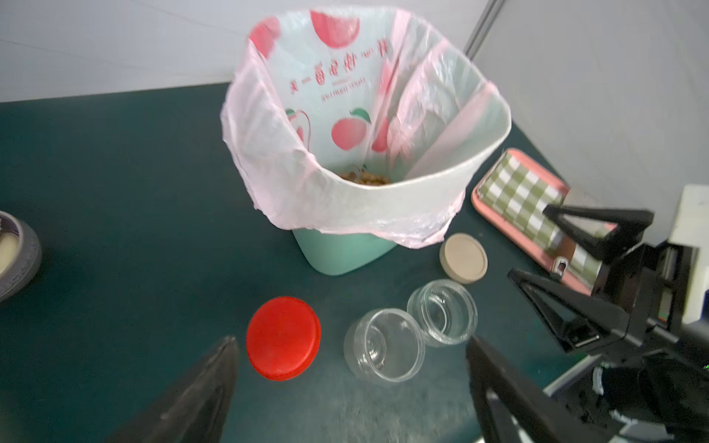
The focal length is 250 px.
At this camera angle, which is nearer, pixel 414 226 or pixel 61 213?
pixel 414 226

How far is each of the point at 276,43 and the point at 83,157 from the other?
419mm

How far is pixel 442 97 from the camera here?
0.948 feet

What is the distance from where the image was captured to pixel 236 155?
9.26 inches

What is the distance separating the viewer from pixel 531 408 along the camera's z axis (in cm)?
6.3

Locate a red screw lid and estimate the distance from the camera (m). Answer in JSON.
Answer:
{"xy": [283, 337], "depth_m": 0.230}

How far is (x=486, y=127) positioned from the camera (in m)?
0.244

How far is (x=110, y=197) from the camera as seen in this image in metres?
0.392

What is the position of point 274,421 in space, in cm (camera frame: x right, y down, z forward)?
(-9.2, 23.8, 30.3)

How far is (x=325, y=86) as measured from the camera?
30.6cm

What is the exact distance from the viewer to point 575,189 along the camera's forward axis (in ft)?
1.769

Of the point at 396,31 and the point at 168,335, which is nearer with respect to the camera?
the point at 396,31

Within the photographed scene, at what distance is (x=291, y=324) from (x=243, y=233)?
8.43 inches

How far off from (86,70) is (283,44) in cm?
45.7

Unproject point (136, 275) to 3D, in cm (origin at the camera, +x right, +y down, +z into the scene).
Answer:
(-30.1, 8.2, 34.9)

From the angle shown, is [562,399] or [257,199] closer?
[257,199]

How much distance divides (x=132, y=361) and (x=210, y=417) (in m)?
0.334

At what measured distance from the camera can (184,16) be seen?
1.450 ft
